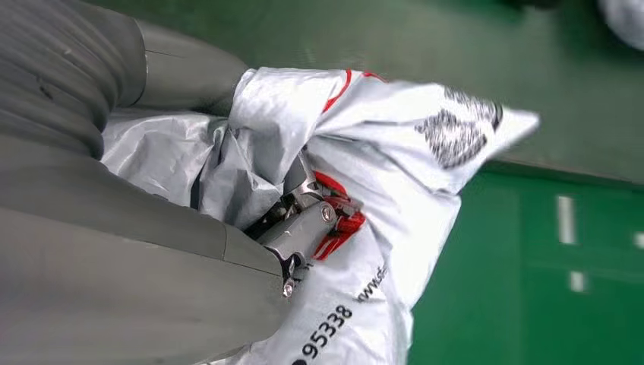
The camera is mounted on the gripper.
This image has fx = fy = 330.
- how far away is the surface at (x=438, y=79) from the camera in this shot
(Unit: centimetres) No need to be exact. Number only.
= 22
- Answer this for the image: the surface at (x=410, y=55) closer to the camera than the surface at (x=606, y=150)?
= yep
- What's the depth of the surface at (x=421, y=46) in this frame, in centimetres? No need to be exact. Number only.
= 21
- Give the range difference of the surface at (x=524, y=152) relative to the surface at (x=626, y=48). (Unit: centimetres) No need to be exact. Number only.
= -4
